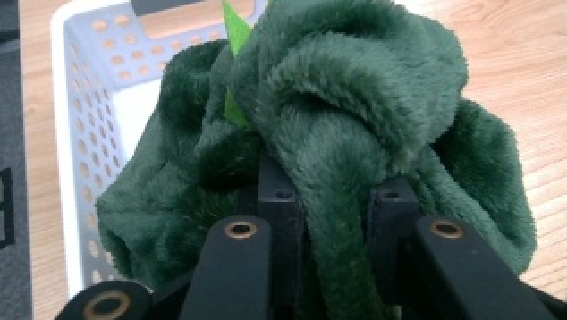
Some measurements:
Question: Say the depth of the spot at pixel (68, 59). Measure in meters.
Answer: That's 0.217 m.

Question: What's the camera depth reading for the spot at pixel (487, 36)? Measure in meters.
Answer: About 0.325 m from the camera.

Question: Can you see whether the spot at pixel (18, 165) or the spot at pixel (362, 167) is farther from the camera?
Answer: Probably the spot at pixel (18, 165).

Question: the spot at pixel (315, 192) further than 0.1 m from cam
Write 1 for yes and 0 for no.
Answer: 0

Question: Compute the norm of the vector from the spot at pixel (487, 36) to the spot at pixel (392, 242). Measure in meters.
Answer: 0.316 m or so.

